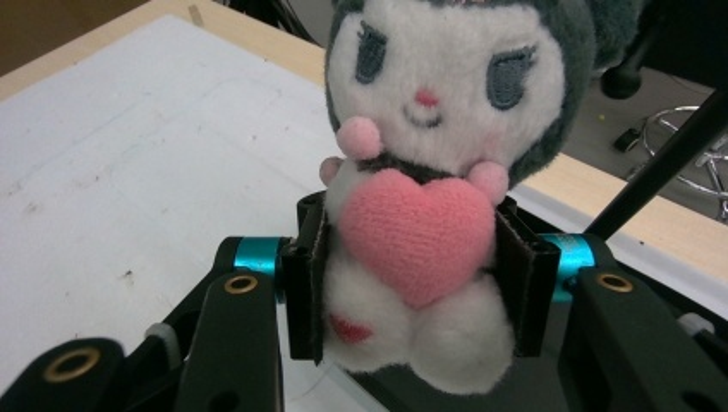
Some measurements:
Taking the top-left corner as the origin, which would have the minimum y pixel coordinate, the pink heart or the plush doll?
the plush doll
Would the pink heart have a bigger row number than the plush doll in an image array where row 0 is the top?
yes
